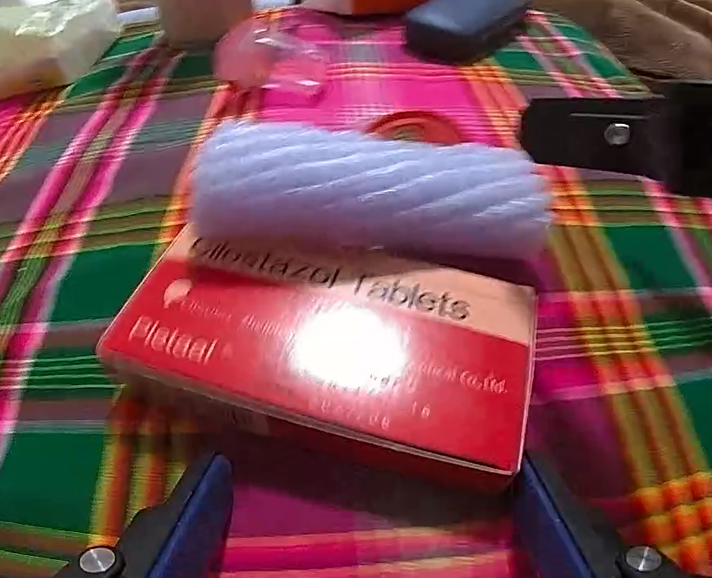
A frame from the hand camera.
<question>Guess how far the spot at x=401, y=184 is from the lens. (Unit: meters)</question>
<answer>0.140 meters.</answer>
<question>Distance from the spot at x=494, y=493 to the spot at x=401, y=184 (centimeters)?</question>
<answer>8.7 centimeters.</answer>
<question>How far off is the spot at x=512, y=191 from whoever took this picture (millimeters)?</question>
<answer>154 millimeters.</answer>
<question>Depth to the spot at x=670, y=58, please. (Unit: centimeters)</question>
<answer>53.9 centimeters.</answer>
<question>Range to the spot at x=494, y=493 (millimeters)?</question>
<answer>115 millimeters.</answer>
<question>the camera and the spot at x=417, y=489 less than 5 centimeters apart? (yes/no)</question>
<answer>No.</answer>
